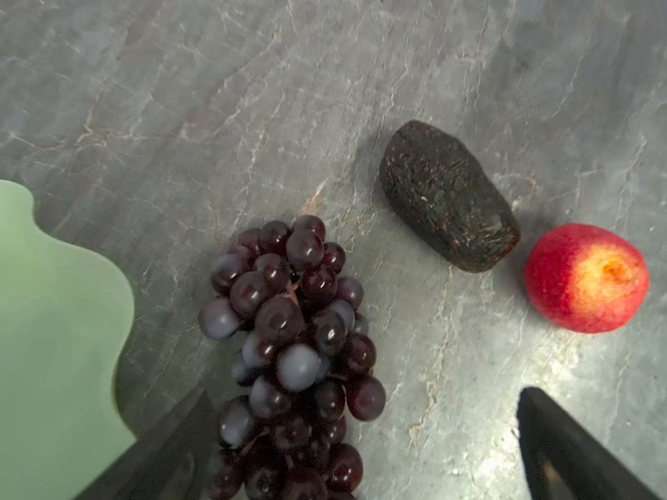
Q1. is the red apple at (586,276) down or up from the blackish-green oval avocado at (442,195) in the frame
A1. down

Q2. Tell me which way the blackish-green oval avocado at (442,195) should move sideways to be centred in the frame.
A2. left

Q3. Which direction, right or left, would a robot push the blackish-green oval avocado at (442,195) to get it to the red apple at (586,276)?
A3. right

Q4. Is the blackish-green oval avocado at (442,195) narrow enough to fit between gripper fingers opened all the way to 0.02 metres? (yes/no)
A4. no

